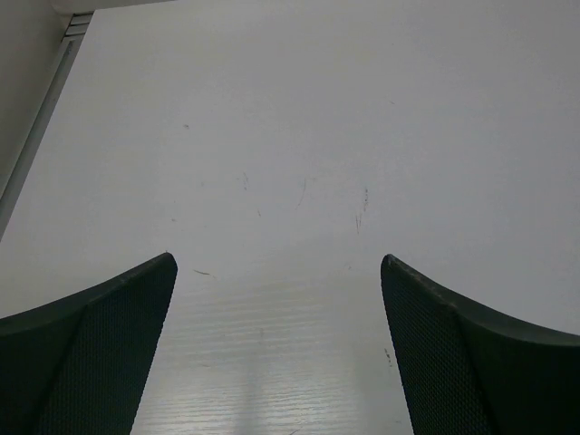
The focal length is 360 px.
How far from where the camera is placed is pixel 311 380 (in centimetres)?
22.2

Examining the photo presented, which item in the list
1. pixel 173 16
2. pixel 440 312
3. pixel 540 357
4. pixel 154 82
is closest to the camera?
pixel 540 357

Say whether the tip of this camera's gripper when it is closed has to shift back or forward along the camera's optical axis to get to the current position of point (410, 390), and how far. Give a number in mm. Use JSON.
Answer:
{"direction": "back", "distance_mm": 39}

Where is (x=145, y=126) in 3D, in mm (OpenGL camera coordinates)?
(-149, 97, -366)

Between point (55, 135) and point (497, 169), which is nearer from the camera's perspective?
point (497, 169)

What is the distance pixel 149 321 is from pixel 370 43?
412mm

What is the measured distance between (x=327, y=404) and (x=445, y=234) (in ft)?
0.497

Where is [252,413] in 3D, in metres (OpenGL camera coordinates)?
(-0.023, -0.117, -0.214)

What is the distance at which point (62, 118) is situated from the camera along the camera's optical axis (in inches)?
15.23

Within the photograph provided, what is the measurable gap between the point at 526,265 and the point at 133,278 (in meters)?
0.262

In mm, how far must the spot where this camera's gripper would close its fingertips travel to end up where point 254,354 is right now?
111

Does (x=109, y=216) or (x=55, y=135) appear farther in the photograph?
(x=55, y=135)

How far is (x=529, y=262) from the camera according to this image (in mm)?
255

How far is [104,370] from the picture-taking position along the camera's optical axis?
0.094 m

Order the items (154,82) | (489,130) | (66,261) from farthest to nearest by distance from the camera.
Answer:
(154,82) → (489,130) → (66,261)

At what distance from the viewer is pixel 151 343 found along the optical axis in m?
0.125

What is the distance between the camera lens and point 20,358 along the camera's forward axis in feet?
0.212

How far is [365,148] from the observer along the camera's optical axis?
12.86 inches

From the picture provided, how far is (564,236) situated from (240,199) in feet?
0.831

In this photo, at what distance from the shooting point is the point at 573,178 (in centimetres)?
29.3

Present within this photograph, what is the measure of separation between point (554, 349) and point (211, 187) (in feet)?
0.946

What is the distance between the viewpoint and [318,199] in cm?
29.9

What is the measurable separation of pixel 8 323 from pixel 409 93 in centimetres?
37.4

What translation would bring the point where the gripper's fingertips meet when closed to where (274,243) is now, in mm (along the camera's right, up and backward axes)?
(-6, -1, -129)

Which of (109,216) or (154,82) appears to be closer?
(109,216)

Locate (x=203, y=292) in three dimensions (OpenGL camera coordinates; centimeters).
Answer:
(-6.3, -5.2, -26.0)

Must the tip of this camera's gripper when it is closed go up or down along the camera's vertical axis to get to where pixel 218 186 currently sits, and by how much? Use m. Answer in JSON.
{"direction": "up", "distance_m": 0.047}
